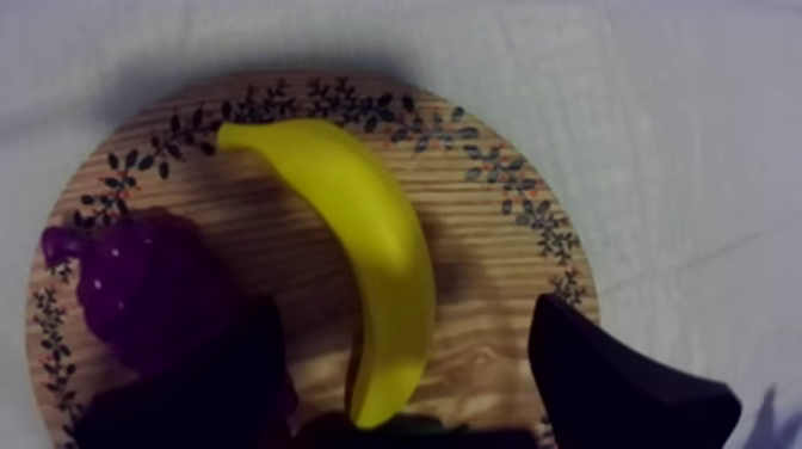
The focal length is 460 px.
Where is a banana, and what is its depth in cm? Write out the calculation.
Location: (370, 239)
Opposite edges: (288, 121), (417, 385)
Apparent span = √((417 − 288)² + (385 − 121)²) = 294 px
True span ≈ 13.0 cm
Distance from the camera = focal length × true span ÷ apparent span = 460 × 13.0 ÷ 294 = 20.3 cm
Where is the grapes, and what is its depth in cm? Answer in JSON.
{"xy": [143, 288], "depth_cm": 15.9}
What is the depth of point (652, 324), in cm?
26.8
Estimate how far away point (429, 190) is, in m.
0.227
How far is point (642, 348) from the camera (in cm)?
26.8
